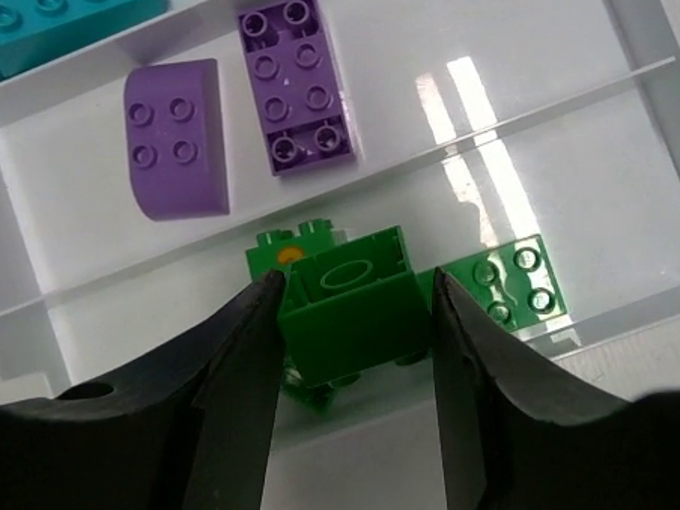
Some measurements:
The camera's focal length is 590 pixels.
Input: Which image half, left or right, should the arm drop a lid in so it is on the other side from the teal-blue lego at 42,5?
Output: Right
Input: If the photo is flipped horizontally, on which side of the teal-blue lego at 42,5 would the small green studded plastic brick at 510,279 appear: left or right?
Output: Left
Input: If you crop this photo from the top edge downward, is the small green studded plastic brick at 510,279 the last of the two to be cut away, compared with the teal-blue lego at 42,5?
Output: Yes
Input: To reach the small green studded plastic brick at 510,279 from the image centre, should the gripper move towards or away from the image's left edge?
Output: Away from
